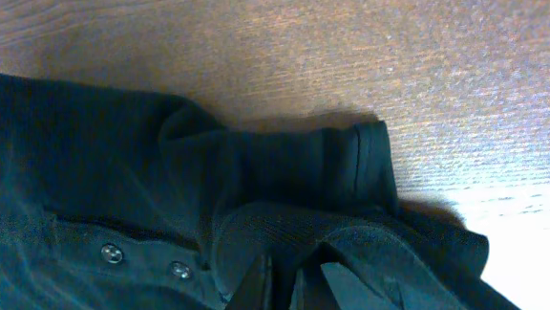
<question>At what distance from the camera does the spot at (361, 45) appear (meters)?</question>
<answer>0.178 meters</answer>
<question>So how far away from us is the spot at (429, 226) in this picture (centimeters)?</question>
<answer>17.4 centimeters</answer>
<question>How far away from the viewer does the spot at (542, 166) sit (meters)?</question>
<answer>0.169 meters</answer>
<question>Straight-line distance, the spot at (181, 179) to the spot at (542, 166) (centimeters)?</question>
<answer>19.8 centimeters</answer>
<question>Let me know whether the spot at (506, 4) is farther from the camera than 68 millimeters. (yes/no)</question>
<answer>Yes</answer>
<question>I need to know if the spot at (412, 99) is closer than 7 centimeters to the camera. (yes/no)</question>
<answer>No</answer>
